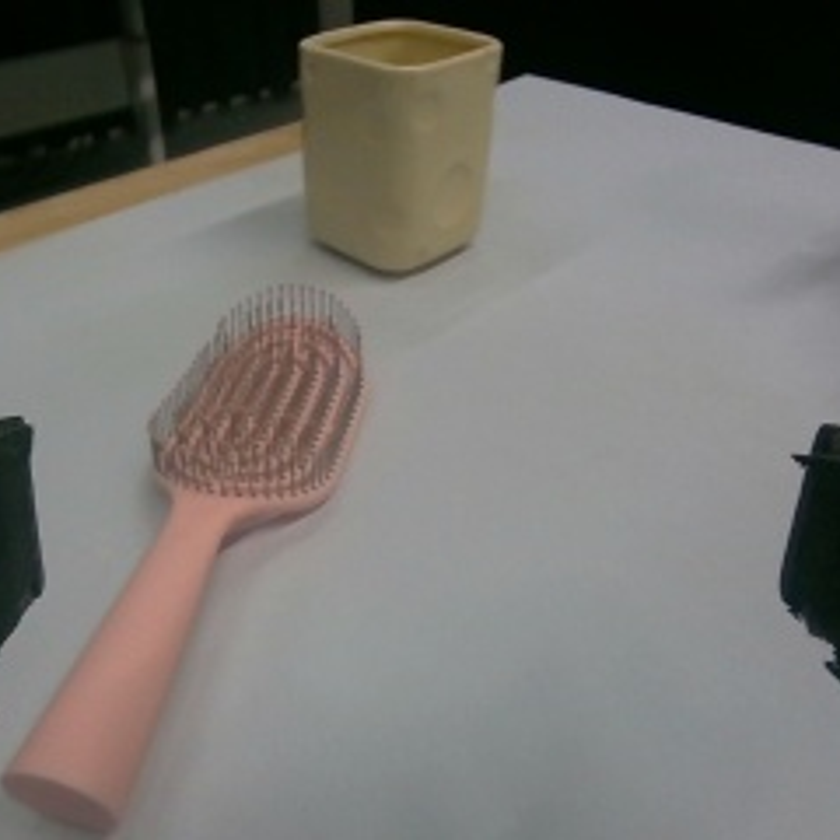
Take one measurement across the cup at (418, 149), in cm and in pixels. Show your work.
True size ~ 9.9 cm
Edges: (302, 136), (487, 157)
Size in the image = sqrt((487 - 302)**2 + (157 - 136)**2) = 186 px
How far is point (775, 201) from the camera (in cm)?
49.9
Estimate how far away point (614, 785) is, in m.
0.205
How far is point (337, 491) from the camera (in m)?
0.292
